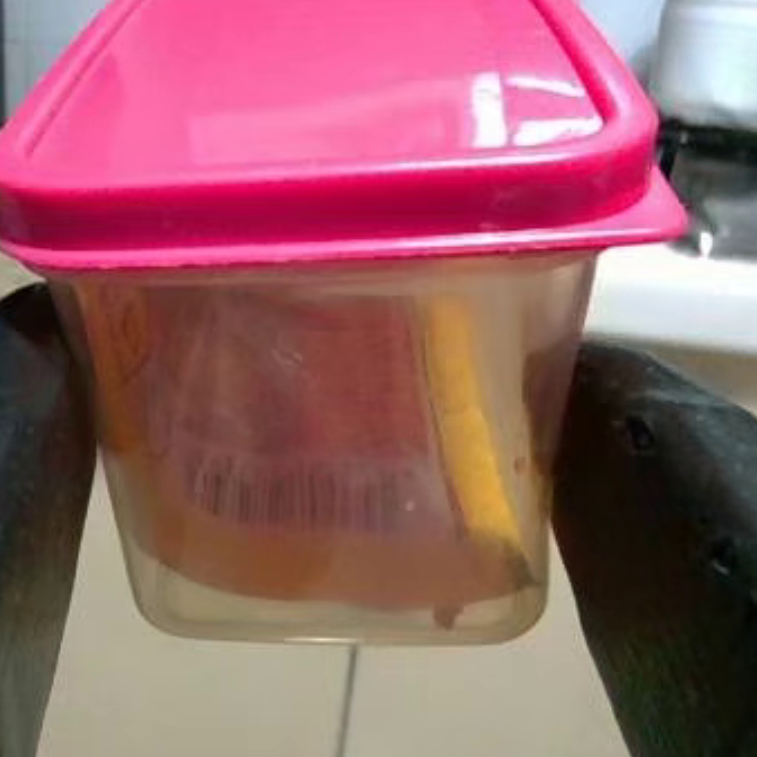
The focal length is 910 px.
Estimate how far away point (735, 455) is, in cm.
6.8
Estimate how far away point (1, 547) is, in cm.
6.2
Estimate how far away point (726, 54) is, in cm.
72.4
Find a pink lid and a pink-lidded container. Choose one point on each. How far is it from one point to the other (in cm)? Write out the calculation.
Pink lid: at (375, 99), depth ≈ 8.9 cm
Pink-lidded container: at (316, 189), depth ≈ 7.2 cm
Offset across the image ≈ 1.3 cm
Depth offset = 8.9 - 7.2 = 1.7 cm
Distance = √(offset across the image² + depth offset²) = √(1.3² + 1.7²) = 2.1 cm
